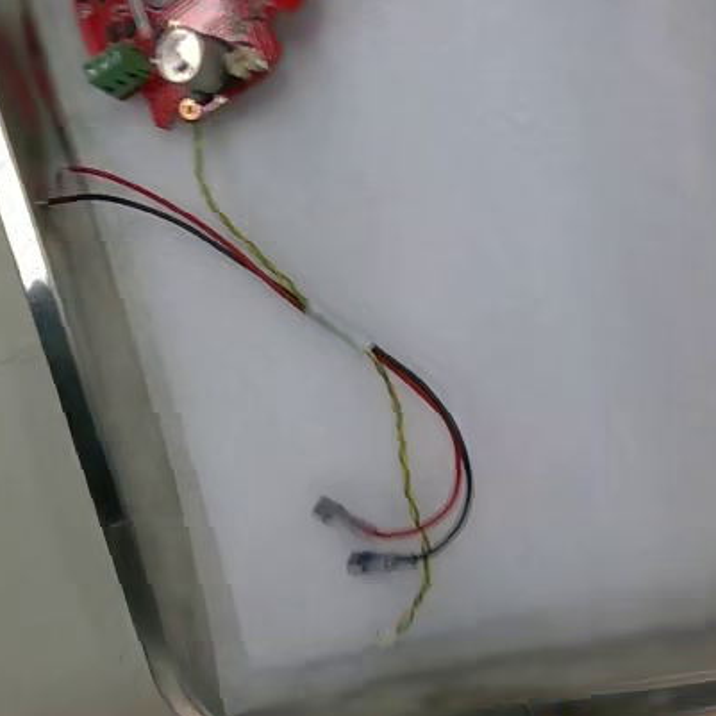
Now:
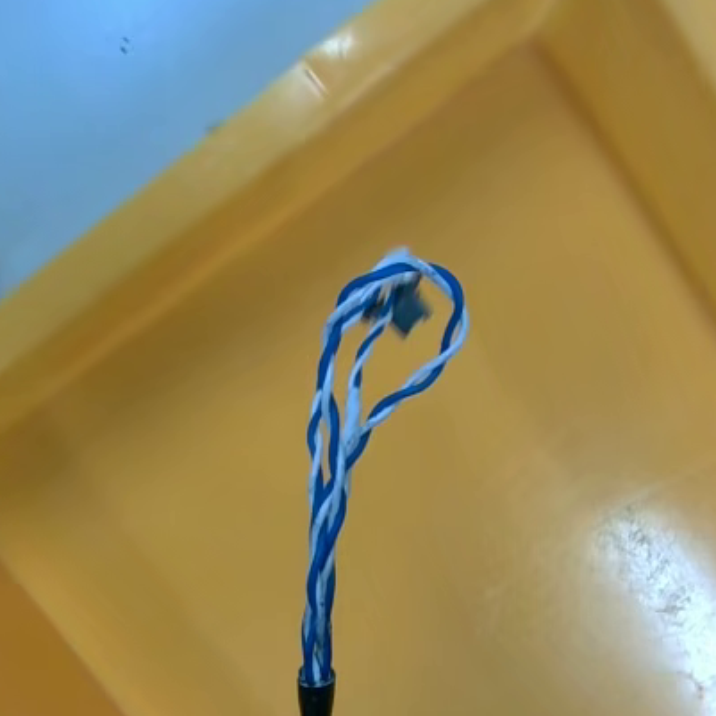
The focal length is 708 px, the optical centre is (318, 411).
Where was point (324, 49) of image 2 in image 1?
out of view
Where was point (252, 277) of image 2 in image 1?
out of view
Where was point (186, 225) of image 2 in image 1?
out of view
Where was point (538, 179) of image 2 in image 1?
out of view
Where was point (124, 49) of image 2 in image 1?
out of view
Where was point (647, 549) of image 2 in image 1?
out of view
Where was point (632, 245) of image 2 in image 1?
out of view
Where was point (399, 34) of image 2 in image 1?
out of view
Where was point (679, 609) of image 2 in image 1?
out of view
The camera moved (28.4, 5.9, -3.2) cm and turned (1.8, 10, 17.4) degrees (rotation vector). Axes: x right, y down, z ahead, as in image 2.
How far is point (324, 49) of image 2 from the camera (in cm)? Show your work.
In image 1: out of view, so can't triangulate
Estimated depth ≈ 17.3 cm
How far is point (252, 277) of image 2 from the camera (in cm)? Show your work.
In image 1: out of view, so can't triangulate
Estimated depth ≈ 24.6 cm
